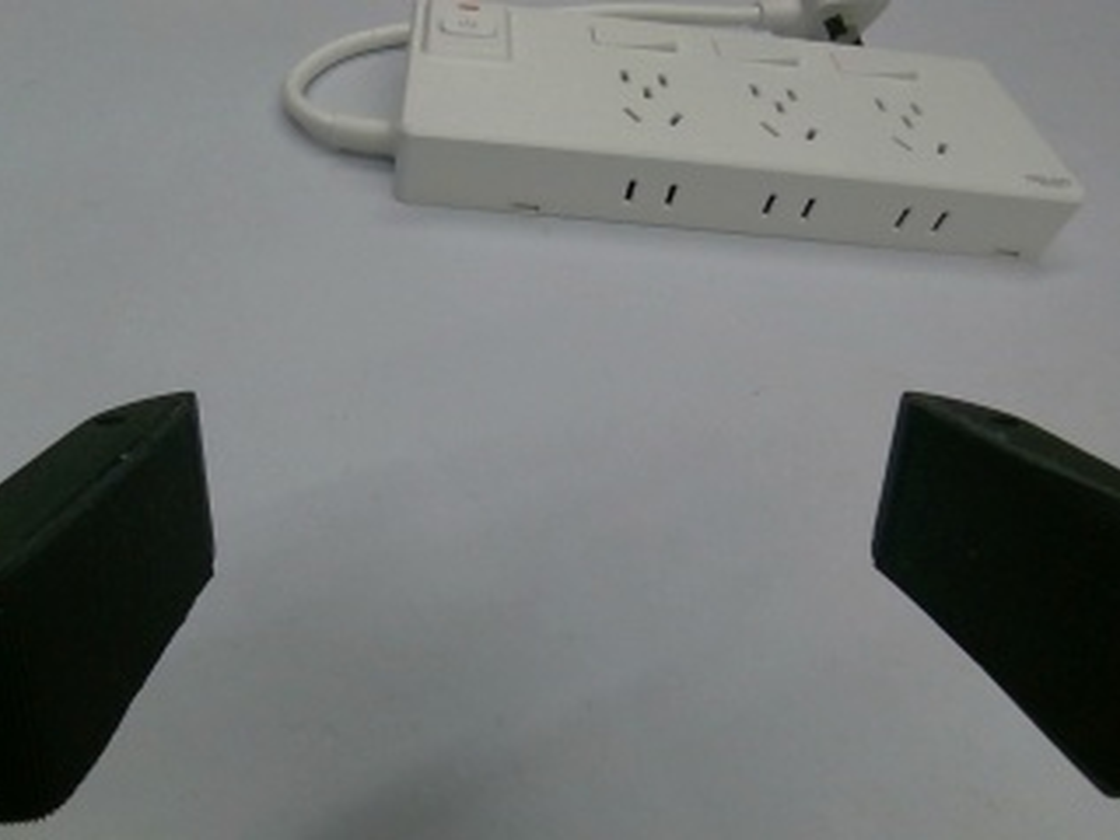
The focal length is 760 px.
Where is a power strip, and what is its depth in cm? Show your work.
Pixel: (582, 113)
Edges: (407, 98), (1059, 158)
Size in pixels = √((1059 - 407)² + (158 - 98)²) = 655 px
Real size ≈ 20.9 cm
Distance from the camera = focal length · real size / size in pixels = 760 · 20.9 / 655 = 24.3 cm
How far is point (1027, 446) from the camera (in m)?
0.081
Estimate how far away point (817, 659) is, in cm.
15.8
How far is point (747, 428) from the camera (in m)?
0.195
